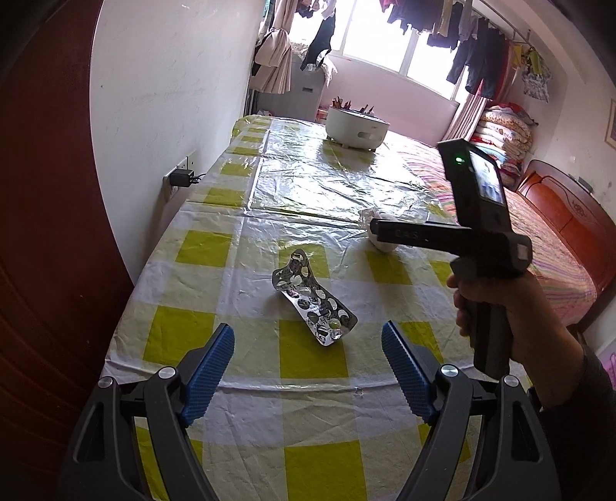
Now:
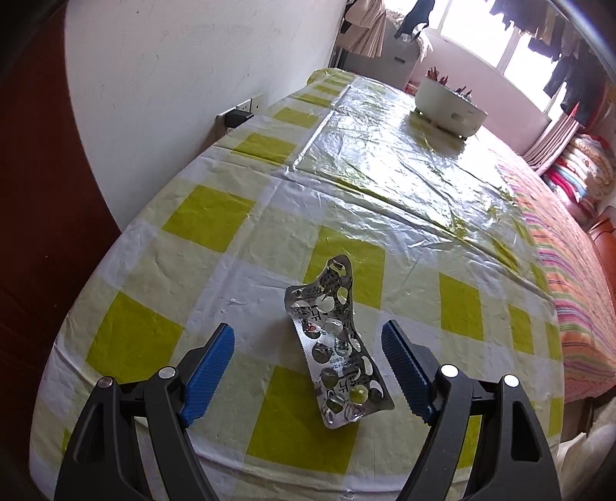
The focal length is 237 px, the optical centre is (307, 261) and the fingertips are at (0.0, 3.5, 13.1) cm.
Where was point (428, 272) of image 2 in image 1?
[357, 252]
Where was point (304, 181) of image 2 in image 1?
[259, 215]
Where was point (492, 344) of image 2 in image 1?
[421, 286]
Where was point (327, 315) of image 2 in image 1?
[299, 286]
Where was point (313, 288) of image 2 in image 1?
[286, 270]
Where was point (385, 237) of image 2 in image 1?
[321, 238]
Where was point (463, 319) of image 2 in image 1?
[391, 274]
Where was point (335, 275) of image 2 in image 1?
[297, 262]
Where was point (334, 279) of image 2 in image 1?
[297, 264]
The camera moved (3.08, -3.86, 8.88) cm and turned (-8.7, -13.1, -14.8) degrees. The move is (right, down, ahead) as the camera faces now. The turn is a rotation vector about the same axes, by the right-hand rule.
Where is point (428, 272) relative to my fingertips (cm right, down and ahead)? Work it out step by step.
Same point in image 1: (357, 252)
Lens distortion: small
With the camera's turn undone = (357, 252) rotated by (8.7, 13.1, 14.8) degrees = (424, 235)
Parallax in y = 235 − 272 = -37 px
Pixels from centre = 235 − 261 = -26 px
Depth = (focal length × move down − pixels from centre × move ahead) / parallax = (237 × (-3.86) − (-26) × 8.88) / (-37) = (-914.82 − (-230.88)) / (-37) = -683.94 / (-37) = 18.5 cm
Right of the camera ≈ 10.4 cm
Down from the camera ≈ 0.9 cm
Offset = (right, down, depth) − fingertips = (10.4, 0.9, 18.5) − (0.0, 3.5, 13.1) = (10.4, -2.6, 5.4) cm
Would the fingertips close on that exact spot? no
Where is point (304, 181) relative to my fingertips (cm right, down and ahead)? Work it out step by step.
Same point in image 1: (259, 215)
Lens distortion: too large to triangulate
Estimated depth ≈ 21.0 cm
Right of the camera ≈ -0.3 cm
Down from the camera ≈ -7.4 cm
Offset = (right, down, depth) − fingertips = (-0.3, -7.4, 21.0) − (0.0, 3.5, 13.1) = (-0.3, -10.9, 7.9) cm
Would the fingertips close on that exact spot? no
